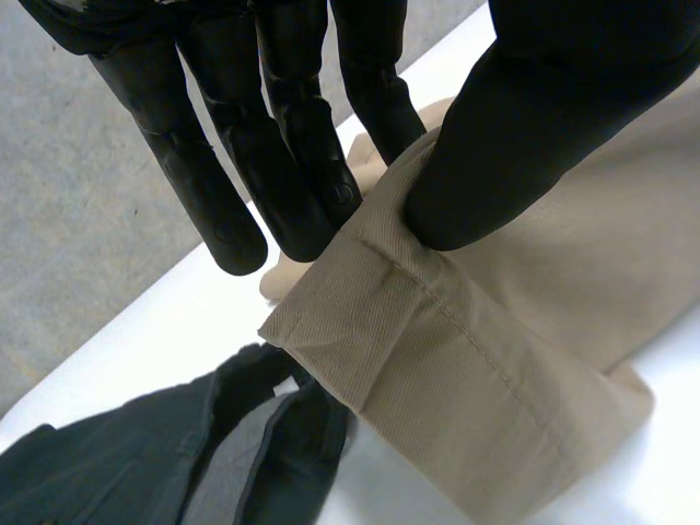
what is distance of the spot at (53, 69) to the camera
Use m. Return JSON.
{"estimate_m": 0.555}
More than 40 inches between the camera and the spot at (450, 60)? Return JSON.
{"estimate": false}
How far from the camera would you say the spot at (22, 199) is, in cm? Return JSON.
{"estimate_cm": 57.2}
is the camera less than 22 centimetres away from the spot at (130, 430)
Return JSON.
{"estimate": false}
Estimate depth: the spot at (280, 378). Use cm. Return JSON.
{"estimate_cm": 30.6}
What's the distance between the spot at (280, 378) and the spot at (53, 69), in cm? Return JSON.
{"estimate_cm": 53.9}
